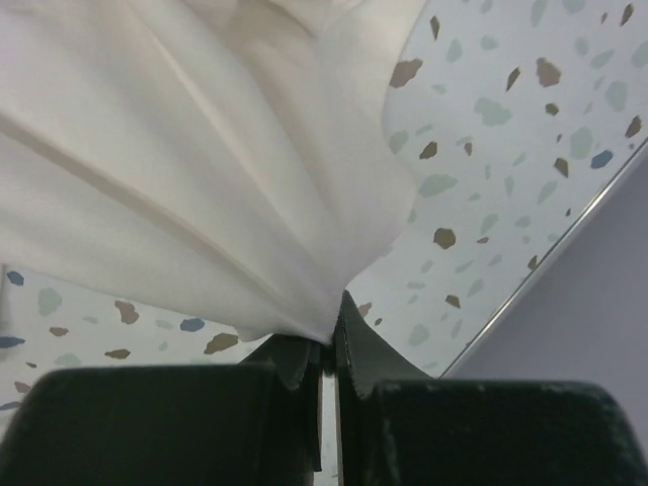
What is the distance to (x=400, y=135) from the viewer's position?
0.23 meters

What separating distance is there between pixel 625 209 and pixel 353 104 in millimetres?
242

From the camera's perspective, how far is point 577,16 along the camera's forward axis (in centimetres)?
21.6

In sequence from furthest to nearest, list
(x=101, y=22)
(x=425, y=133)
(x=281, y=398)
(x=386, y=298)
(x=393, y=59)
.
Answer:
1. (x=386, y=298)
2. (x=425, y=133)
3. (x=393, y=59)
4. (x=101, y=22)
5. (x=281, y=398)

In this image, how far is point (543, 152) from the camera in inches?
10.05

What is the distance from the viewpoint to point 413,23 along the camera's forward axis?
200 millimetres

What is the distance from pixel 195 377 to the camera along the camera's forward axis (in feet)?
0.11

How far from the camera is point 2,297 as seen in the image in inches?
8.99

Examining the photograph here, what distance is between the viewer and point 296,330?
0.327 feet

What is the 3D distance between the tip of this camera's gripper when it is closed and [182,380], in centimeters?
11.7

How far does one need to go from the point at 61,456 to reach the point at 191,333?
0.26m

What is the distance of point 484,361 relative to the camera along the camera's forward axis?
14.22 inches

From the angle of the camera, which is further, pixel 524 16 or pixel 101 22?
pixel 524 16

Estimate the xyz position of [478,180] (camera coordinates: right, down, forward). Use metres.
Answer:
(0.094, -0.044, 0.256)

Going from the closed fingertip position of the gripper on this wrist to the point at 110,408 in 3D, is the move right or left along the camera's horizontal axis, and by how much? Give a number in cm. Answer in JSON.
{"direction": "left", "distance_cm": 1.6}

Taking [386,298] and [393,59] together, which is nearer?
[393,59]

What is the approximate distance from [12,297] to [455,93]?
281 mm

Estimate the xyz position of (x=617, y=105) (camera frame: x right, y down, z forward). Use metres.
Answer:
(0.180, -0.091, 0.249)

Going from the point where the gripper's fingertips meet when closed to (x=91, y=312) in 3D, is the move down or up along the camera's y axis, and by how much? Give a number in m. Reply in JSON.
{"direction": "down", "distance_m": 0.021}

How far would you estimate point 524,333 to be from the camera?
1.142ft

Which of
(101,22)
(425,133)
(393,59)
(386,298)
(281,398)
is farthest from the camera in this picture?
(386,298)

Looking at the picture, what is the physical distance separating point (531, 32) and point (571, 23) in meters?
0.02

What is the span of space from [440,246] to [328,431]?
0.19 metres

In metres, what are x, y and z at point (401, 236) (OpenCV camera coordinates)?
(0.046, -0.009, 0.265)

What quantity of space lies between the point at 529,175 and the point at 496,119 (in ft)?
0.16

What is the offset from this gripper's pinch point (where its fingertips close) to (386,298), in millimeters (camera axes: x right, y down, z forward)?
(41, 18, 140)

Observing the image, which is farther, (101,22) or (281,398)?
(101,22)
